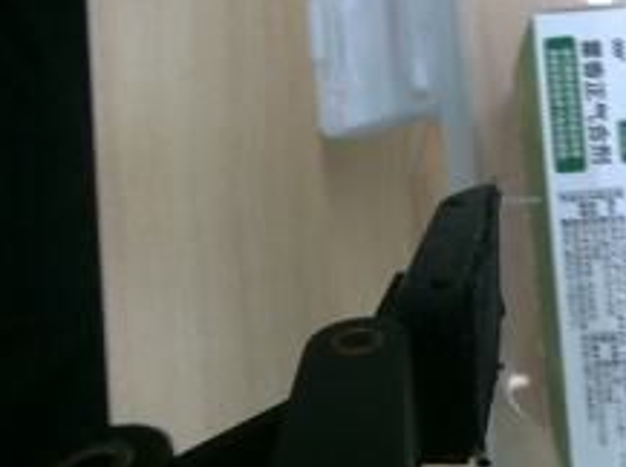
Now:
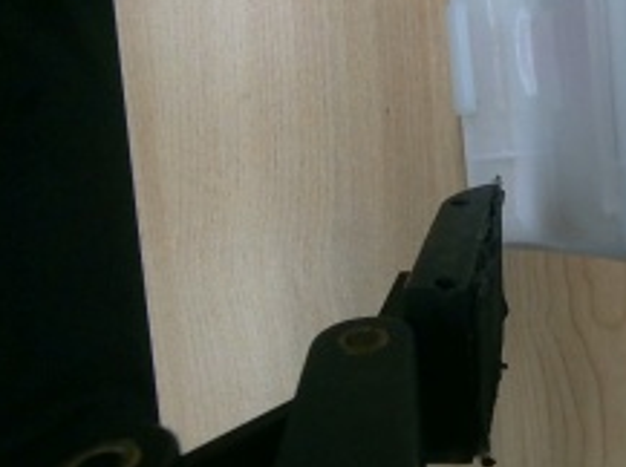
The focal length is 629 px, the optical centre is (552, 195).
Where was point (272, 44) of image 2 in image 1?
[209, 39]
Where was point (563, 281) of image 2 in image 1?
[409, 198]
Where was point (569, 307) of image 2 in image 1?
[413, 215]
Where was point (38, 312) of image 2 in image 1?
out of view
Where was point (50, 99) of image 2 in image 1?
[2, 84]
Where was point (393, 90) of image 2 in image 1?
[295, 72]
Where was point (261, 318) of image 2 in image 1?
[190, 228]
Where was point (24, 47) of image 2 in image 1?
out of view
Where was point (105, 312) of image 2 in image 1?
[40, 252]
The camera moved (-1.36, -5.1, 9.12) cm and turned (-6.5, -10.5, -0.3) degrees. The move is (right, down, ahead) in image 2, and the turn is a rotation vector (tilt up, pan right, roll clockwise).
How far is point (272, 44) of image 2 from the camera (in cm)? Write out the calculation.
In image 1: (209, 39)
Lens distortion: small
Without the rotation = (209, 39) rotated by (6.5, 10.5, 0.3) degrees = (339, -25)
Parallax in y = -25 - 44 = -69 px
Pixels from centre = -25 - 195 = -220 px
Depth = (focal length × move down - pixels from centre × move ahead) / parallax = (629 × (-5.1) - (-220) × 9.12) / (-69) = (-3207.9 - (-2006.4)) / (-69) = -1201.5 / (-69) = 17.4 cm
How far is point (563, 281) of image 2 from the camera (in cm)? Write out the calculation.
In image 1: (409, 198)
Lens distortion: small
Without the rotation = (409, 198) rotated by (6.5, 10.5, 0.3) degrees = (526, 127)
Parallax in y = 127 - 281 = -154 px
Pixels from centre = 127 - 195 = -68 px
Depth = (focal length × move down - pixels from centre × move ahead) / parallax = (629 × (-5.1) - (-68) × 9.12) / (-154) = (-3207.9 - (-620.16)) / (-154) = -2587.74 / (-154) = 16.8 cm
